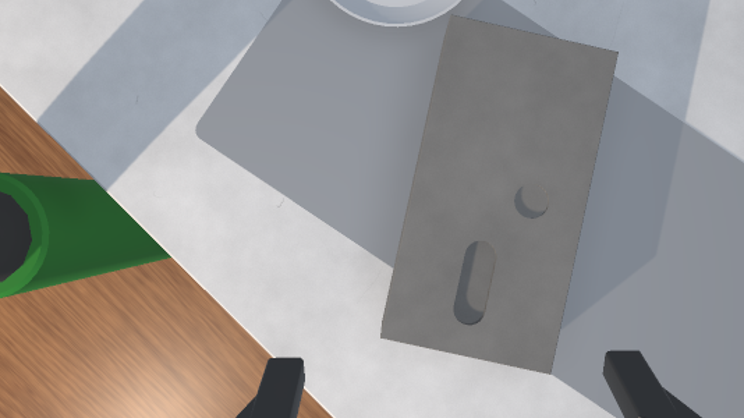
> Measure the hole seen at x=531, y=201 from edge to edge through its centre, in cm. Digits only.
2.3
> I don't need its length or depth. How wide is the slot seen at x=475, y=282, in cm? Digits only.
2.1
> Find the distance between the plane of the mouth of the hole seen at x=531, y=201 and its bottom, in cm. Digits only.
0.3
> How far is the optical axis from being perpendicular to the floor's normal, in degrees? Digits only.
88
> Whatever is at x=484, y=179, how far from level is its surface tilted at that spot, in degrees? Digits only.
0
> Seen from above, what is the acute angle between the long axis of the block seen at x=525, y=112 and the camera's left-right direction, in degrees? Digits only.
78
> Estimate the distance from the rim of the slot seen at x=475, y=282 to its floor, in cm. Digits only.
0.6
